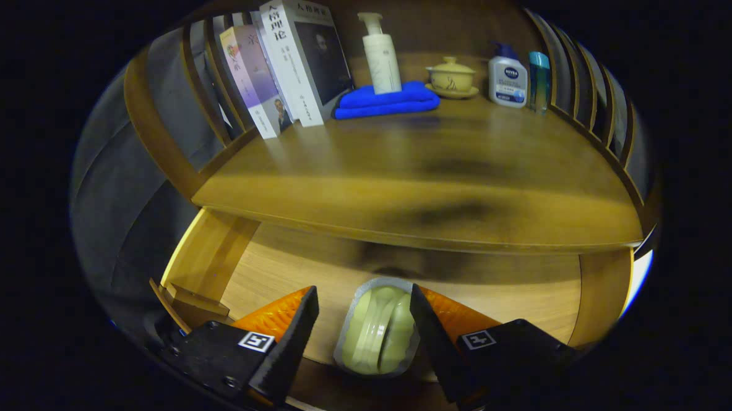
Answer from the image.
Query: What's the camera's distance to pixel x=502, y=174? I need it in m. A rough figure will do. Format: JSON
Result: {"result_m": 0.13}
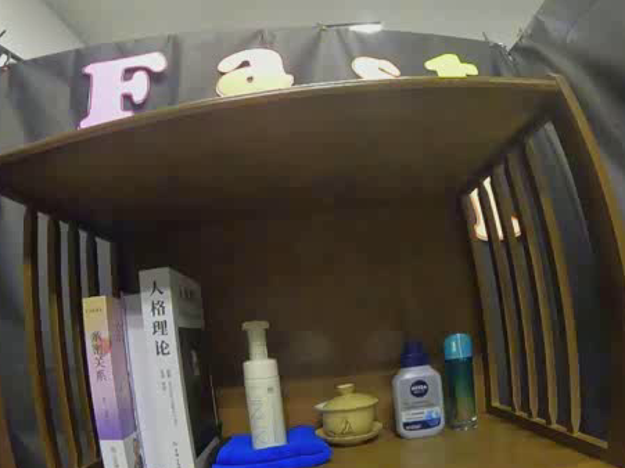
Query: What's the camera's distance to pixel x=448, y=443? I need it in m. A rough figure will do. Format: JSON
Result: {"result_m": 0.45}
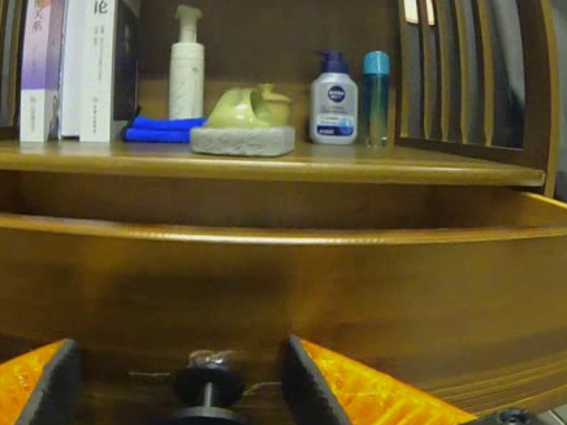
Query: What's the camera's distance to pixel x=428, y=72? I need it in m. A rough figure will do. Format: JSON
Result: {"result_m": 0.52}
